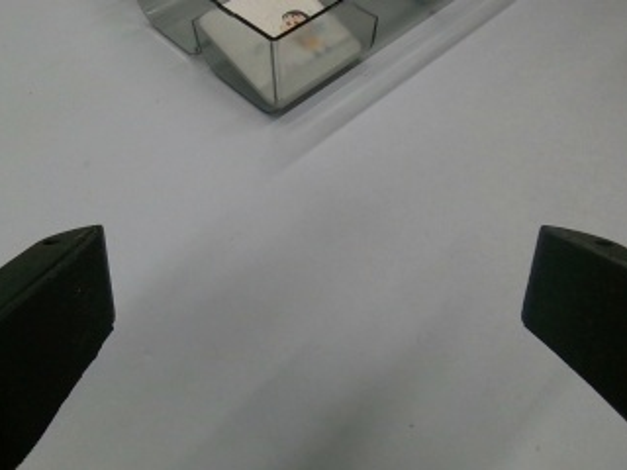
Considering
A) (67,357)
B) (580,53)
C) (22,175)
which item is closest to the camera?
(67,357)

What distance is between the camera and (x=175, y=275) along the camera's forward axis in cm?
15.6

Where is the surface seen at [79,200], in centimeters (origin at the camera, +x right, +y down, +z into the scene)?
(-10.0, -1.5, 17.4)

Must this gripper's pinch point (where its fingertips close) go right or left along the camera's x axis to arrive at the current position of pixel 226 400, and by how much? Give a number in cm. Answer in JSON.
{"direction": "left", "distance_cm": 3.1}

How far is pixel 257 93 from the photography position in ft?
0.627

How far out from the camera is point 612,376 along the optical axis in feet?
0.257

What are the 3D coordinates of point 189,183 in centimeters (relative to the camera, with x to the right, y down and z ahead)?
(-5.3, -2.2, 17.9)

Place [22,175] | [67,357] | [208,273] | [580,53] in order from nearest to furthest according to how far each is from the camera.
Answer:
[67,357] → [208,273] → [22,175] → [580,53]

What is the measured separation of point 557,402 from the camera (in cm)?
13.4

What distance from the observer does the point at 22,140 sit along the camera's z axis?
19.2cm

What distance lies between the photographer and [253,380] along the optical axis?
13.7cm

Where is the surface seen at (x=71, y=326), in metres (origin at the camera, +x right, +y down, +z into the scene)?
(-0.043, 0.016, 0.073)

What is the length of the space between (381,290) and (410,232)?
28mm

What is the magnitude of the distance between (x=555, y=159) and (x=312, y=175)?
102 mm

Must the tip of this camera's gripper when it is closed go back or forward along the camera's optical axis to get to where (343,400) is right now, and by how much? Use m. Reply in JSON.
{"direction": "forward", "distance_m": 0.021}

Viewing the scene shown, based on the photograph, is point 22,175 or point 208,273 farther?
point 22,175

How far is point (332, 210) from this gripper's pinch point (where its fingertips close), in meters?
0.061

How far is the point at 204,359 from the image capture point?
0.461 ft

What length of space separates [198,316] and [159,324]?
0.014 m

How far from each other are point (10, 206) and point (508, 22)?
10.25 inches

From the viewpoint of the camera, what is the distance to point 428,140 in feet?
0.625

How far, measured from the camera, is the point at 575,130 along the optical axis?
19.3 centimetres

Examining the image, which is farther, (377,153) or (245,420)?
(377,153)

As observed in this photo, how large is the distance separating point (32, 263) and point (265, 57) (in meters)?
0.126

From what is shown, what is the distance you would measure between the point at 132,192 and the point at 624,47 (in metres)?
0.248

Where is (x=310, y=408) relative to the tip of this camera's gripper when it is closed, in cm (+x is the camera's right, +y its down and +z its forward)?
(-0.4, 4.8, 2.0)

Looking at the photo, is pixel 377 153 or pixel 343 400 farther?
pixel 377 153
